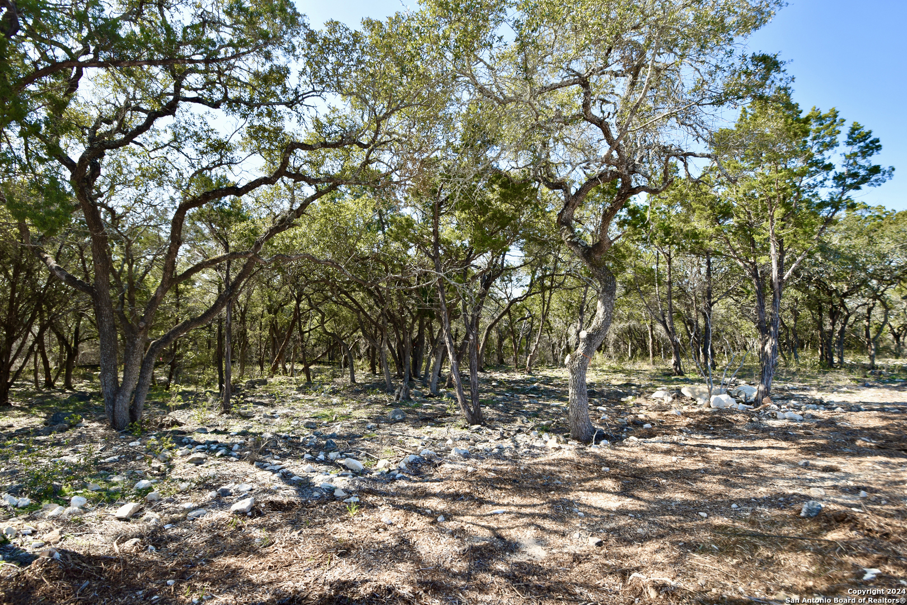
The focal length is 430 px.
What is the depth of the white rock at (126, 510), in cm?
447.3
